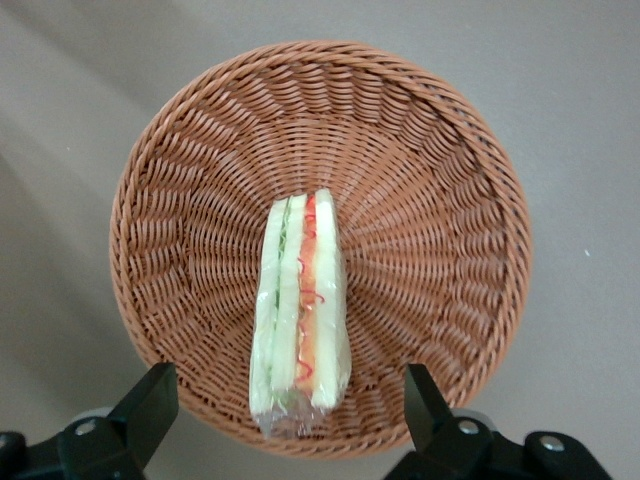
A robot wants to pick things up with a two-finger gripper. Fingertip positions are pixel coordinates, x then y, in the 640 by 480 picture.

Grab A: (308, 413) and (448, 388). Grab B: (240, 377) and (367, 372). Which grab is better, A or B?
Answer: B

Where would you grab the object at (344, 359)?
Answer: [[245, 362], [355, 343]]

